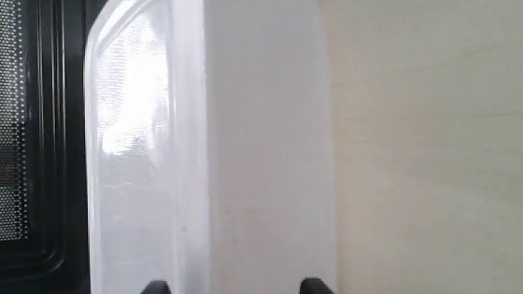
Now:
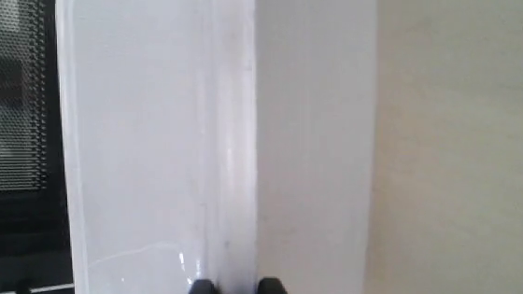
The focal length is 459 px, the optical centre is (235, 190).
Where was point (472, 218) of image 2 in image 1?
[334, 185]
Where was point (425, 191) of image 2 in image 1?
[305, 174]
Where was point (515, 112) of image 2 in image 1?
[345, 100]
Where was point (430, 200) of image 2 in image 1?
[309, 179]
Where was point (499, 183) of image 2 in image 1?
[344, 154]
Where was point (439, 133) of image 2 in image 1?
[307, 128]
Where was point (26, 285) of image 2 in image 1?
out of view
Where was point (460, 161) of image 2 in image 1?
[321, 144]
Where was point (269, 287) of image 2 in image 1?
on the gripper
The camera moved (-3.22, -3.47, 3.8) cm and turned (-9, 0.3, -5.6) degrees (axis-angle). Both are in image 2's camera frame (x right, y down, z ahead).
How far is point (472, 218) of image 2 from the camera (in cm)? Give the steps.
Match in image 1: (334, 185)
Lens distortion: small
With the camera's turn undone = (334, 185) rotated by (9, -0.3, 5.6) degrees = (336, 122)
Shift in x = 336 − 472 = -136 px
Pixels from centre = 336 − 235 = 101 px
Depth = (focal length × move right − pixels from centre × move ahead) / shift = (459 × (-3.22) − 101 × 3.8) / (-136) = (-1477.98 − 383.8) / (-136) = -1861.78 / (-136) = 13.7 cm
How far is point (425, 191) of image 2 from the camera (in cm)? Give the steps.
Match in image 1: (305, 174)
Lens distortion: small
With the camera's turn undone = (305, 174) rotated by (9, -0.3, 5.6) degrees = (309, 108)
Shift in x = 309 − 425 = -116 px
Pixels from centre = 309 − 235 = 74 px
Depth = (focal length × move right − pixels from centre × move ahead) / shift = (459 × (-3.22) − 74 × 3.8) / (-116) = (-1477.98 − 281.2) / (-116) = -1759.18 / (-116) = 15.2 cm
